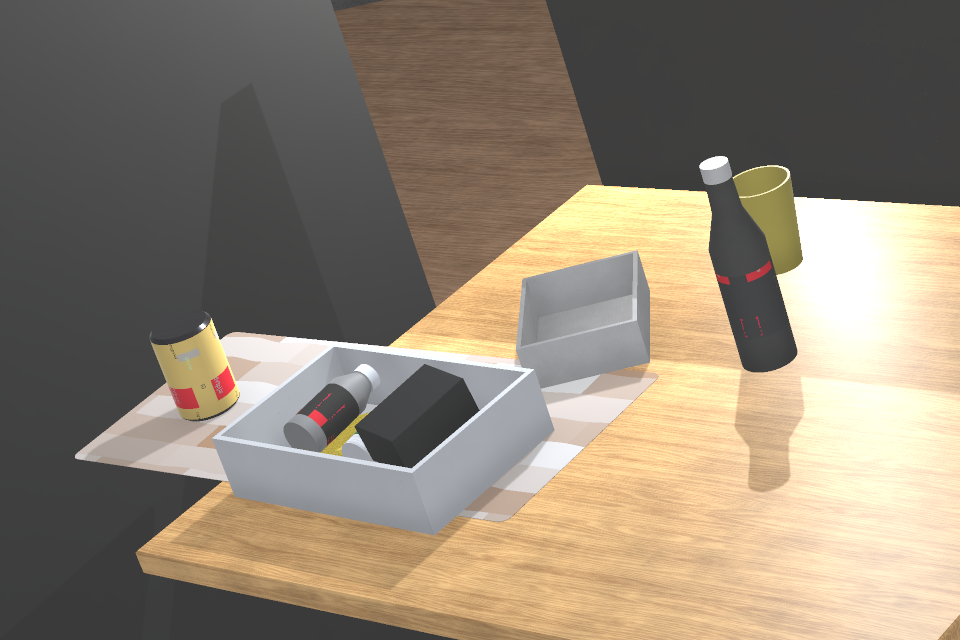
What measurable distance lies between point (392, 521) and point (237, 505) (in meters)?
0.23

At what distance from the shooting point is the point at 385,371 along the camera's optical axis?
3.02 meters

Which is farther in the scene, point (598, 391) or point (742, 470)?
point (598, 391)

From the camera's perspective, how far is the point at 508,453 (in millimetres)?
2840

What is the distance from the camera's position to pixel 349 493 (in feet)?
9.28

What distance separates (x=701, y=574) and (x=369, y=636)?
1.23 m

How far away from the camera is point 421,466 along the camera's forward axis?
108.13 inches

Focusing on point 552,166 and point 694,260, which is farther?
point 552,166

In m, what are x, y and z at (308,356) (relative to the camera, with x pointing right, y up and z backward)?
(-0.201, -0.043, -3.231)

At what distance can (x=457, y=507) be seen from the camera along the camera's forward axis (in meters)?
2.79

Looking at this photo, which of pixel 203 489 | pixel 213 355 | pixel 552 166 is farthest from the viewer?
pixel 552 166

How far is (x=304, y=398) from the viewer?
3026 millimetres

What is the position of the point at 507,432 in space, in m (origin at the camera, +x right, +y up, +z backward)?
(0.028, -0.116, -2.836)

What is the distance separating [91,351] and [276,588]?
2.088 ft

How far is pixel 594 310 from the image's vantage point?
3105mm

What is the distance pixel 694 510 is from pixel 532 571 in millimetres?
167

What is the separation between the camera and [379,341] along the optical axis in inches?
145.32
